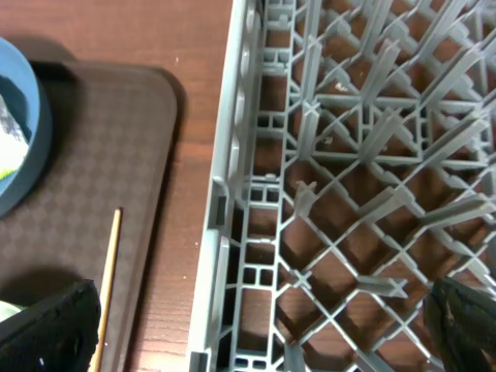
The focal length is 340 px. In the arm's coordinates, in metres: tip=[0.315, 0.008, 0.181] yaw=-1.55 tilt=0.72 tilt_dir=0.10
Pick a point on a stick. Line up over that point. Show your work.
Stick: pixel (104, 284)
Where the gripper would land: (273, 293)
Offset right in the picture ~ -0.144 m
Offset up in the picture ~ 0.006 m
Picture right, in the arm's axes = (cos(yaw), sin(yaw)) = (cos(-1.55), sin(-1.55)) = (0.021, -1.000)
Picture up, in the arm's axes = (-sin(yaw), cos(yaw)) = (1.000, 0.021)
Move = offset right * picture right + offset up * picture up = -0.144 * (0.021, -1.000) + 0.006 * (1.000, 0.021) = (0.003, 0.144) m
Target = tip + move = (0.315, 0.008) + (0.003, 0.144) = (0.318, 0.152) m
Distance to move = sqrt(0.003**2 + 0.144**2) = 0.144 m
Lined up before the move (within 0.02 m)? 0.144 >= 0.02, so no
